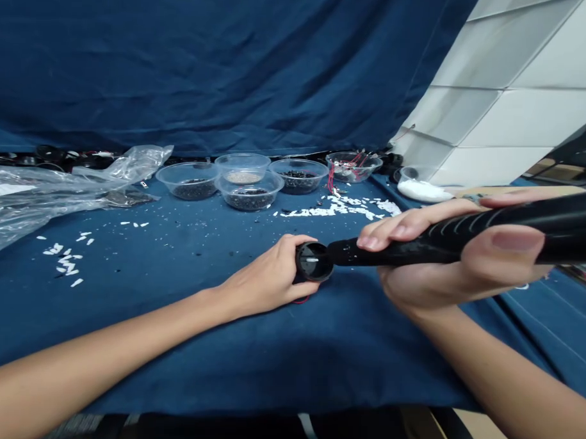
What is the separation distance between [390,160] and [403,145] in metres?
0.066

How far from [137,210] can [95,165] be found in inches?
9.51

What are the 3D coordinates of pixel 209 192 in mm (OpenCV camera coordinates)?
(-192, -82, 437)

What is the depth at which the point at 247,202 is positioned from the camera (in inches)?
16.55

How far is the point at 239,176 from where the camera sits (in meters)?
0.532

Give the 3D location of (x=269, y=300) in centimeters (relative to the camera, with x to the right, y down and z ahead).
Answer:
(-2.5, 11.3, 21.3)

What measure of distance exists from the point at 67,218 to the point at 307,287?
47.3 cm

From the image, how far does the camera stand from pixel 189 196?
0.417 metres

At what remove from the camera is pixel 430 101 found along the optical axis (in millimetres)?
531

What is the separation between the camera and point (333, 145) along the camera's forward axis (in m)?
0.590

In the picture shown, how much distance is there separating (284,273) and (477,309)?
255 millimetres

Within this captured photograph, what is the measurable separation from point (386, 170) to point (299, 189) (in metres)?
0.296

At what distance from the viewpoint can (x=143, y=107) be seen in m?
0.418

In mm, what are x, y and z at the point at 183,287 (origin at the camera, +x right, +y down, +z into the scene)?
(-144, 120, 249)

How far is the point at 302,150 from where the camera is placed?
580 millimetres

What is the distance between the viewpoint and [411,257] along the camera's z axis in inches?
6.06

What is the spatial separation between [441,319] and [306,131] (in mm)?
555

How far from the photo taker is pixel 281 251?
0.230 m
